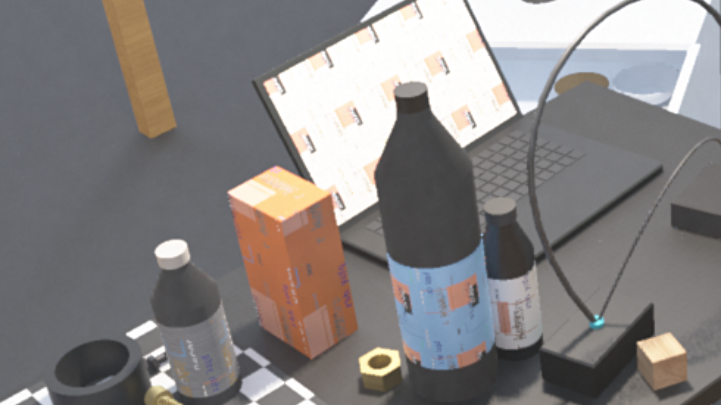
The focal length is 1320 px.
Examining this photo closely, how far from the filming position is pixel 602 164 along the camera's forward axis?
1.55m

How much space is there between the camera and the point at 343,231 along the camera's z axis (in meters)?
1.52

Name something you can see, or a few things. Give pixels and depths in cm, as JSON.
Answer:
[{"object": "nut", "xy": [381, 370], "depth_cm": 127.3}, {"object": "bottle", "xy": [436, 252], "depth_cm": 116.0}]

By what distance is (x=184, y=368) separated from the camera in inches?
50.04

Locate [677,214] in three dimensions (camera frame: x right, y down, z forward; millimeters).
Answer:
(342, 13, 1423)

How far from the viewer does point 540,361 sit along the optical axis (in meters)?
1.24

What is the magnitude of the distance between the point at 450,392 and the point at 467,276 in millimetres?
128

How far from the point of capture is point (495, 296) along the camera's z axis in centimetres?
125.0

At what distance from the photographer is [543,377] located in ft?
4.10

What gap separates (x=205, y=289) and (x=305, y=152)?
30.5 cm

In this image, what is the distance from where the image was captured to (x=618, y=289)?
135.8 centimetres

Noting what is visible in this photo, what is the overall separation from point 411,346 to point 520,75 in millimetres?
1208

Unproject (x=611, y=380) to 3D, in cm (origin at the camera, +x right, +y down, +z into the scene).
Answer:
(23.6, 16.7, 123.2)

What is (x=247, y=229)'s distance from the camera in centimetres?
131.7
